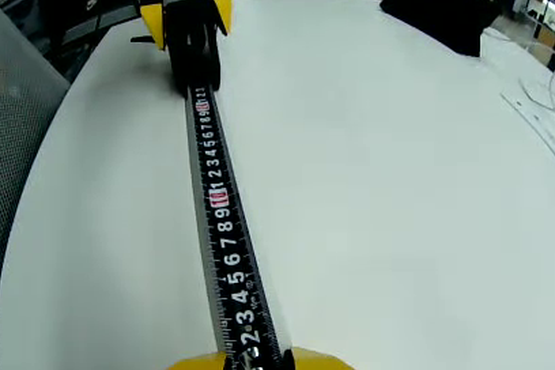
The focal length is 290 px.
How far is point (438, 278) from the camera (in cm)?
13.9
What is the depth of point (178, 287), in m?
0.146
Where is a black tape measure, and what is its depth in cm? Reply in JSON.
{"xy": [237, 301], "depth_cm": 13.3}
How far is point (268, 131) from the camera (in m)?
0.212
